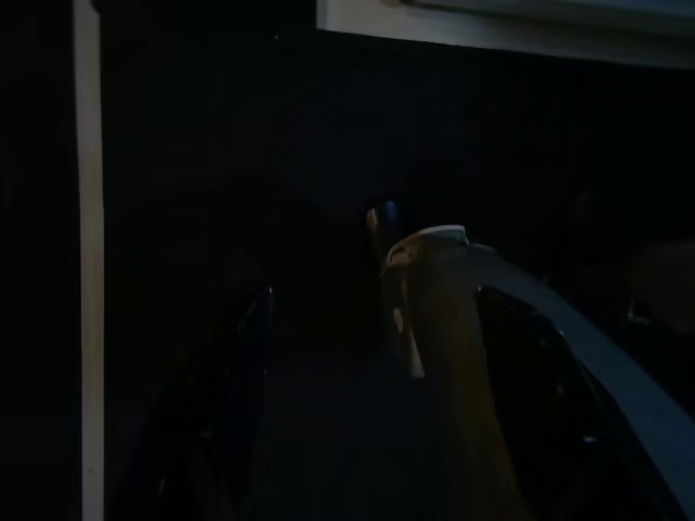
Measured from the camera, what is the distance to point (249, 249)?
648mm

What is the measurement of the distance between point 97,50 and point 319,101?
0.292 metres

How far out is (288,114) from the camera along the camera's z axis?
0.620 metres

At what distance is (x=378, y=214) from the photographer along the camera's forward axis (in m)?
0.658

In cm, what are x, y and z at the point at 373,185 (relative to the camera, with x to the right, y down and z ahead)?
(2.9, -10.8, 64.9)

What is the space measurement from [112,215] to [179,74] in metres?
0.216

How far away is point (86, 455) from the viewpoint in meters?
0.696

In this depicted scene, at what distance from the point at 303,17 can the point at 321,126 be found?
14.6 centimetres

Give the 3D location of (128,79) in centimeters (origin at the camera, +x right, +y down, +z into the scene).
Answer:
(-30.1, -24.0, 59.1)

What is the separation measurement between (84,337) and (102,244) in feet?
0.469

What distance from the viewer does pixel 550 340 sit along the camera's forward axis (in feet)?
0.277

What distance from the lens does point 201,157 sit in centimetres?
61.6

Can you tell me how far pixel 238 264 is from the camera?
65.1 centimetres

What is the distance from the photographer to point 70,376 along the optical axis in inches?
25.82

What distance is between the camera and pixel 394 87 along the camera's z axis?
63.1cm

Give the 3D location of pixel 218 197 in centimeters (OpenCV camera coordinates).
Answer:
(-19.1, -8.8, 63.0)

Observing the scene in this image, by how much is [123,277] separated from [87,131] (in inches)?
8.04

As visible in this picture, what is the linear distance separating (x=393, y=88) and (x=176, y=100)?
30.0cm
